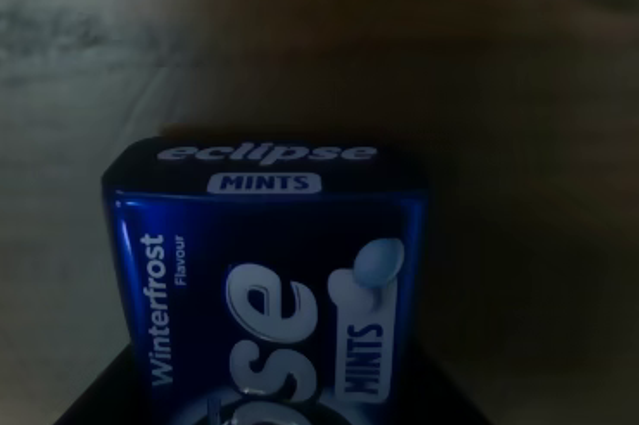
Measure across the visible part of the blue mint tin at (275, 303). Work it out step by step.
Actual size ~ 3.6 cm
Edges: (123, 303), (411, 303)
Apparent size = 411 - 123 = 288 px
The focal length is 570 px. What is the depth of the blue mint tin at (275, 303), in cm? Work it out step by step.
Distance from the camera = focal length * actual size / apparent size = 570 * 3.6 / 288 = 7.1 cm
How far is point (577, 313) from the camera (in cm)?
10.1
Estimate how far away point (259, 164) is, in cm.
7.3
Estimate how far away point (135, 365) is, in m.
0.075
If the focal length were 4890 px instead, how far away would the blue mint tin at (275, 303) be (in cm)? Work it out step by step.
Distance from the camera = focal length * actual size / apparent size = 4890 * 3.6 / 288 = 61.1 cm
